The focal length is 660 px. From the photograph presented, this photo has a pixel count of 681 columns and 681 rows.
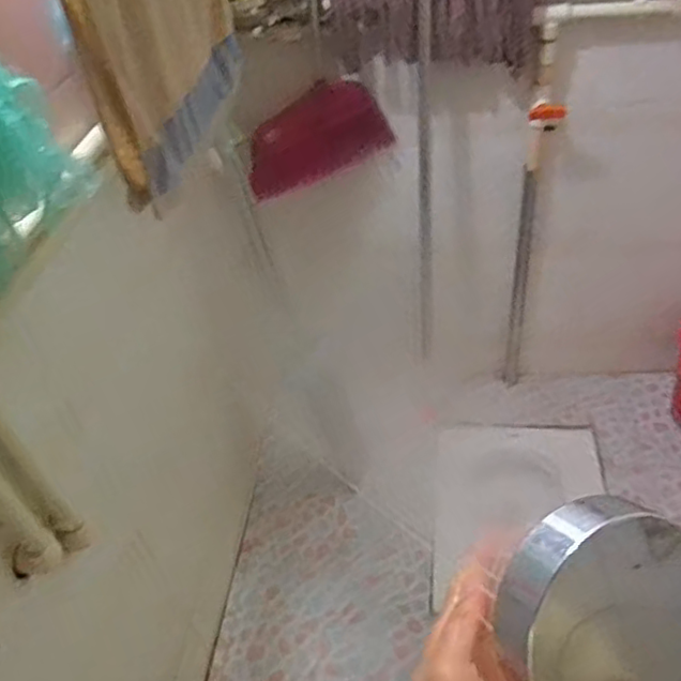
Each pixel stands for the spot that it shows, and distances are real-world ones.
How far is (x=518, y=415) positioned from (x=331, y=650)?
807mm

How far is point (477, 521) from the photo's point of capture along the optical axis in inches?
61.51

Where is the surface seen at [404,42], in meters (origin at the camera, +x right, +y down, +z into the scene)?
(0.119, -0.554, 1.230)

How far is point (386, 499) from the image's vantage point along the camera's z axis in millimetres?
1535

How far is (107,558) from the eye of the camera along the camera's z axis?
3.088 ft

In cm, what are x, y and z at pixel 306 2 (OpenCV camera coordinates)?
(-6.0, -60.7, 119.1)

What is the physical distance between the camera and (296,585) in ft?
4.61

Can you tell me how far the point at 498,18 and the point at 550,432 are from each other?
937 mm

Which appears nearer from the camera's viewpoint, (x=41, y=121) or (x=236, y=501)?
(x=41, y=121)

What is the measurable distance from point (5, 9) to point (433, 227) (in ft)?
3.25

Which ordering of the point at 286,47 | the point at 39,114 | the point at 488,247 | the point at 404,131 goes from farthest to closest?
the point at 488,247 → the point at 404,131 → the point at 286,47 → the point at 39,114

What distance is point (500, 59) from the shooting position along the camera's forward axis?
1229 mm

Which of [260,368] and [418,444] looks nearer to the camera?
[260,368]

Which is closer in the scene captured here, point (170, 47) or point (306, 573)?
point (170, 47)

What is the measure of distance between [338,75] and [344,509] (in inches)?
36.18

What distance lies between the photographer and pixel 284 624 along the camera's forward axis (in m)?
1.37

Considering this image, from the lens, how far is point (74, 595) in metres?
0.84

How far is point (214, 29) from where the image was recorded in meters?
0.72

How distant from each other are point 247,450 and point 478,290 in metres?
0.67

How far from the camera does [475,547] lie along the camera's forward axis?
60.63 inches

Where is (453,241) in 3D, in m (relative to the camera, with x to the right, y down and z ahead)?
(0.259, -0.226, 1.515)

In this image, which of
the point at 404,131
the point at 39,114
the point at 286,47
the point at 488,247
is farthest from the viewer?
the point at 488,247

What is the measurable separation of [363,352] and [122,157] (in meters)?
1.06
